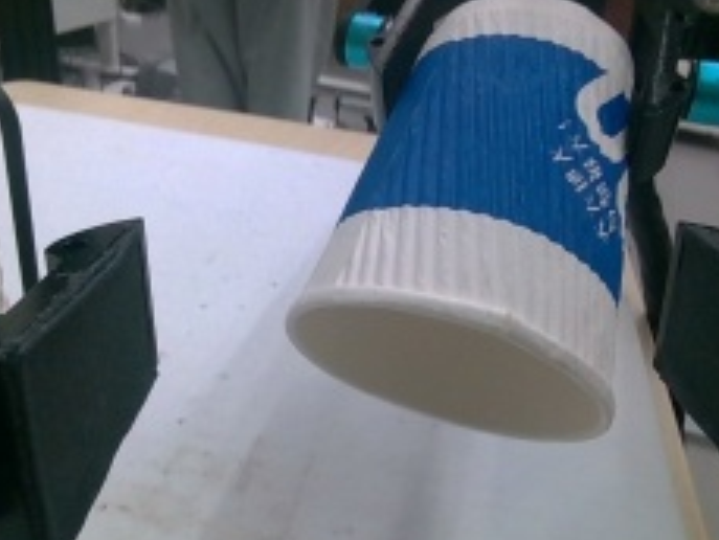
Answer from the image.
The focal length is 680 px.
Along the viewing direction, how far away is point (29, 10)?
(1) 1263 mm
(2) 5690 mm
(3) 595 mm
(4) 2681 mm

1

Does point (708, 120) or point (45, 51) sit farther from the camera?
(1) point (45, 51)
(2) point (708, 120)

1

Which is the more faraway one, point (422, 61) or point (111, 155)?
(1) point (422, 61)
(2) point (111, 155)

2

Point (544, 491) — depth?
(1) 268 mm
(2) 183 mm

1

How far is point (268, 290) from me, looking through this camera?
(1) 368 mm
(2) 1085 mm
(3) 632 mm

1

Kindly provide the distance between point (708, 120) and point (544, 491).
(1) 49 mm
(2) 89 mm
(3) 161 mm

3

